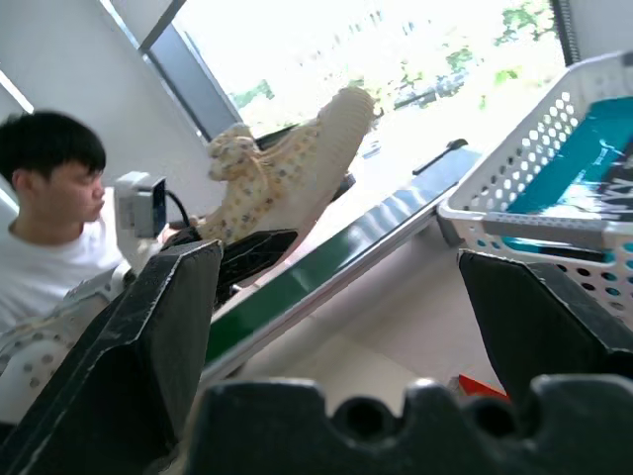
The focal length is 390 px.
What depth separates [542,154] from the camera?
1.197ft

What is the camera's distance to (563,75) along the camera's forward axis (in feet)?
1.278

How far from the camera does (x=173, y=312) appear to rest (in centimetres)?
6.8

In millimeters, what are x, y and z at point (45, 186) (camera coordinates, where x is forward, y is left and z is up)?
(804, 558, 105)

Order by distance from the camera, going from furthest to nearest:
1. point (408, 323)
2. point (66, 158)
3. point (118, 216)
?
point (66, 158), point (408, 323), point (118, 216)

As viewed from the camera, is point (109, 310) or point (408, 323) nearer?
point (109, 310)

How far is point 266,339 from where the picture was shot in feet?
1.417

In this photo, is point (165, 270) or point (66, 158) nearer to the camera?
point (165, 270)

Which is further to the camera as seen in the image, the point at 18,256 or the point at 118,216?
the point at 18,256

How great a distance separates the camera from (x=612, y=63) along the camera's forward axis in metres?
0.379

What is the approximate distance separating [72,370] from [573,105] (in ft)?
1.537

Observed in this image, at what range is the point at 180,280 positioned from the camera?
73mm

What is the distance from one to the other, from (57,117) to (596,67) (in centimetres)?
92.5

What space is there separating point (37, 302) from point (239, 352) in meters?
0.670

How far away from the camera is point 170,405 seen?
0.213ft

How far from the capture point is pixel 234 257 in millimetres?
278

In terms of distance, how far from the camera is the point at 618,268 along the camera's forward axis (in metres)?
0.236

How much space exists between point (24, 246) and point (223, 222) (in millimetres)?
788

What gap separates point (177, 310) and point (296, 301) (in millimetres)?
372

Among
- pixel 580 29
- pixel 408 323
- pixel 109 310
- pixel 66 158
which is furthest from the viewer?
pixel 66 158

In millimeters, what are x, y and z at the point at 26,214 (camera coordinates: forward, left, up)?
(834, 620, 49)

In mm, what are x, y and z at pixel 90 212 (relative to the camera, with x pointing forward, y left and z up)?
(859, 493, 55)

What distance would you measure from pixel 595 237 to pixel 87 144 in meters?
0.894
